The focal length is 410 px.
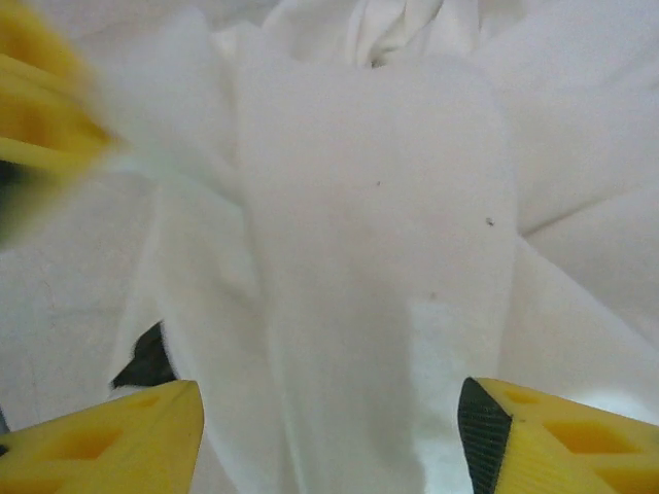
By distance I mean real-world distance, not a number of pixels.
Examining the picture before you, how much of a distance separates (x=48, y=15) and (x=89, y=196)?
22.9 cm

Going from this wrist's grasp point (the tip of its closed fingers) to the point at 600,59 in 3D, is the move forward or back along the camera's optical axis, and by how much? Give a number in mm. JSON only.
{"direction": "forward", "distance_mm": 59}

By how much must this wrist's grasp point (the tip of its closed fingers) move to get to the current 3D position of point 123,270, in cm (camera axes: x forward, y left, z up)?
(17.8, 13.7, 2.0)

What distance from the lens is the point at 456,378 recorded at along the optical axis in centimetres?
13.3

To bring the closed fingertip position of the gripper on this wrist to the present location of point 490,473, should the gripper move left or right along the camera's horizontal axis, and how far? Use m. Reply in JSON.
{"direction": "right", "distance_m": 0.031}

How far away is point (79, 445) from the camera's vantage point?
7.2 cm

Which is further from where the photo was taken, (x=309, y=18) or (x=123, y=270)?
(x=123, y=270)

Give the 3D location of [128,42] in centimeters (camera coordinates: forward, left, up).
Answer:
(33.2, 16.3, 17.0)

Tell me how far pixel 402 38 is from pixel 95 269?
0.249 metres

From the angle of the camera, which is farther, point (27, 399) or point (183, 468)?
point (27, 399)

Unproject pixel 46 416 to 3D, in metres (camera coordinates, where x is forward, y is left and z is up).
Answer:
(0.267, 0.185, -0.112)

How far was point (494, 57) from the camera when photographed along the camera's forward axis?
16.8cm

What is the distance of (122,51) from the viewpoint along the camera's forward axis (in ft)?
1.091

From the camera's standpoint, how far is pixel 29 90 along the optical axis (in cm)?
8.1

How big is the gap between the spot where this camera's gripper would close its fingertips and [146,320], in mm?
195

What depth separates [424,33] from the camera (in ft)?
0.667

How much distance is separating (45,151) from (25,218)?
0.56 inches

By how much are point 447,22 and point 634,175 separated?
0.350ft

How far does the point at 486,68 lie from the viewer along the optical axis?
0.551ft

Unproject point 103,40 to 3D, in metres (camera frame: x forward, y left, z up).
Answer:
(0.347, 0.191, 0.180)

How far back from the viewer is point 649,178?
0.132m

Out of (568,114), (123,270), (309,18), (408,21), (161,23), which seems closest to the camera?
(568,114)

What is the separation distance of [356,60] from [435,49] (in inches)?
1.82

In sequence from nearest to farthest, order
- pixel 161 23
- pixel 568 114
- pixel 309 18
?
pixel 568 114, pixel 309 18, pixel 161 23

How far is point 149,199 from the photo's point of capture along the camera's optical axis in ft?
0.905

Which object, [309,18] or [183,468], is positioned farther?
[309,18]

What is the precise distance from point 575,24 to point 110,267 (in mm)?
292
